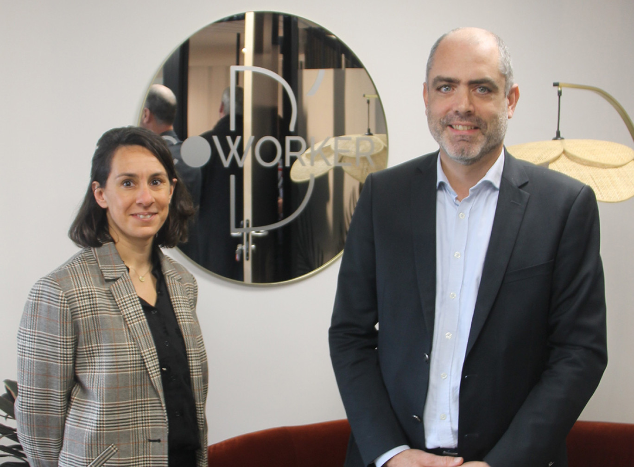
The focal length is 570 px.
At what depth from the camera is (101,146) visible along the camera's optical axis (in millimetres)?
1799

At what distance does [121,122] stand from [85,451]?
1556mm

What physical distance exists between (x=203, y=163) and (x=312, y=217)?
57 centimetres

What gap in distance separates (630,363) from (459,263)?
2200 mm

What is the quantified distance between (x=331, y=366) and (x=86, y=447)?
1.54 meters

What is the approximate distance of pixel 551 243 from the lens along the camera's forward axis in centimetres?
132

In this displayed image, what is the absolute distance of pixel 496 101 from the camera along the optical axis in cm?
137

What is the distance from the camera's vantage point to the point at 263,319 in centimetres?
281

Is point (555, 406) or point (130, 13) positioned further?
point (130, 13)

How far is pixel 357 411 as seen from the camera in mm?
1427

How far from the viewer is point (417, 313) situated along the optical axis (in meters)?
1.39

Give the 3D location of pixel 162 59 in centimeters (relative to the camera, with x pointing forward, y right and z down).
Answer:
(264, -71, -80)

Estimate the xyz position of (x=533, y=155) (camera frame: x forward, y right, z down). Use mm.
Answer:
(2092, 791, -286)

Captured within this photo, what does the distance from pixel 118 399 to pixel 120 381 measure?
0.05 m

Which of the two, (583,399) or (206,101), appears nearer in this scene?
(583,399)

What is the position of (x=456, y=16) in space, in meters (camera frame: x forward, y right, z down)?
(2.84, 0.69, -1.08)

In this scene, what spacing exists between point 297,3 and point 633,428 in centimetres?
255

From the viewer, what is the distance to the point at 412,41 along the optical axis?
282 cm

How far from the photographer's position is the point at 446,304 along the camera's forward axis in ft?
4.52

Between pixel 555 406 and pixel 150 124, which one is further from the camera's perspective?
pixel 150 124

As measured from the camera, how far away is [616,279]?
2.99 metres
